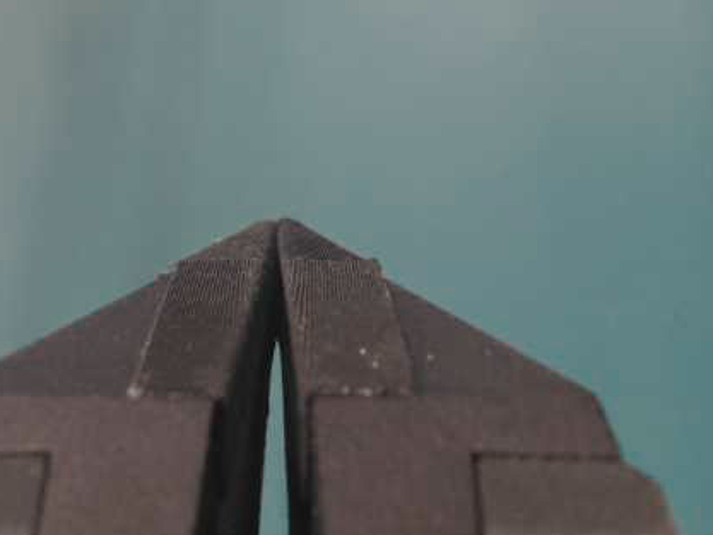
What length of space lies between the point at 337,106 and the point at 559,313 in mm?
106

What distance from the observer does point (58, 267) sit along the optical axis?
0.361 metres

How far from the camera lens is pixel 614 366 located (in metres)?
0.374

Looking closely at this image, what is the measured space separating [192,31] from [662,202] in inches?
7.07

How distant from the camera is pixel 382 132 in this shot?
15.59 inches

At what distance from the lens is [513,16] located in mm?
425

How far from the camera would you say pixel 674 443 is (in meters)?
0.367

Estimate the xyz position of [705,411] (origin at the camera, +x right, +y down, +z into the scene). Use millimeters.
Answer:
(114, 47, 373)

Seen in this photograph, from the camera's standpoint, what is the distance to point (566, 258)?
0.389m

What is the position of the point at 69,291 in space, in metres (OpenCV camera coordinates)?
(-0.094, 0.008, 0.358)

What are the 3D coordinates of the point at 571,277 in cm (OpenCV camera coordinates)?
(7.3, 0.3, 38.5)

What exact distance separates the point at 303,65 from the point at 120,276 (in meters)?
0.104

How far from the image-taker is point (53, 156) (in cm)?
37.4

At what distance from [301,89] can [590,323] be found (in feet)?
0.425

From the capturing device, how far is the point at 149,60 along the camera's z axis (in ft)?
1.288

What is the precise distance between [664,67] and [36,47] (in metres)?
0.233

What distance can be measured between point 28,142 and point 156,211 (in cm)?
5.1

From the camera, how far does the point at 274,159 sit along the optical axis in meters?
0.385
